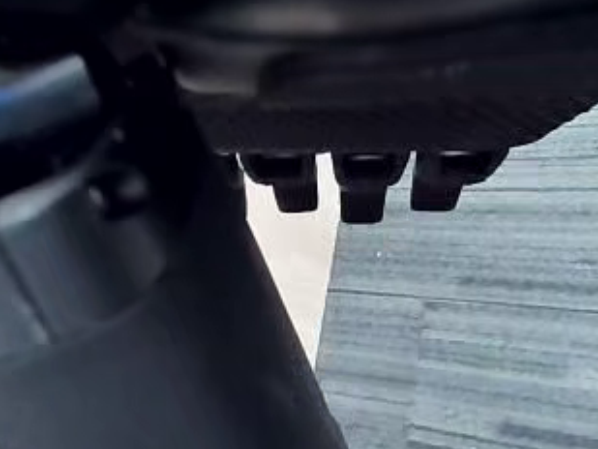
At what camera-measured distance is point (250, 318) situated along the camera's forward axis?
2.35 inches

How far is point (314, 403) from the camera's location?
0.218ft

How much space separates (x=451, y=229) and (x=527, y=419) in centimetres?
21.2

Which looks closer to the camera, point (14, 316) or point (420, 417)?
point (14, 316)

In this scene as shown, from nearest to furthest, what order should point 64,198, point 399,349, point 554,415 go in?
point 64,198 < point 554,415 < point 399,349

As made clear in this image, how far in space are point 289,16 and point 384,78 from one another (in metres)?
0.013

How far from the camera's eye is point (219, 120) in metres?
0.068

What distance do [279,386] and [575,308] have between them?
0.571 metres

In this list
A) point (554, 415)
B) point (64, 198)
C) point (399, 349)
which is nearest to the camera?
point (64, 198)

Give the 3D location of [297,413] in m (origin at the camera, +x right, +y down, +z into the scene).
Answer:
(0.000, 0.021, 0.062)

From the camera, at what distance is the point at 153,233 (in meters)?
0.053

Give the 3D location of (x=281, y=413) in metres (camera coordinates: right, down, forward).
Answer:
(-0.002, 0.020, 0.061)

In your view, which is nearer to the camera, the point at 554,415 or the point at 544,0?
the point at 544,0

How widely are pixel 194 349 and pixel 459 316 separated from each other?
0.586 meters

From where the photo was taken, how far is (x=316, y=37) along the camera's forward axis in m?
0.054

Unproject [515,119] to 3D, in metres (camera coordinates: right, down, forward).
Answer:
(0.025, -0.012, 0.070)

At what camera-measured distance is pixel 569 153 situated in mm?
603

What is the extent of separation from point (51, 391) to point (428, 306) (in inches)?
23.61

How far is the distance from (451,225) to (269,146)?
58.6cm

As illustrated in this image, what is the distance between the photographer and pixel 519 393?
559 millimetres

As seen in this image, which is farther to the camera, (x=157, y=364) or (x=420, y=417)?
(x=420, y=417)

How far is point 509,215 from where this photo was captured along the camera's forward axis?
61.2 cm

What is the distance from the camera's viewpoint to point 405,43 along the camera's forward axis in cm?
5.5
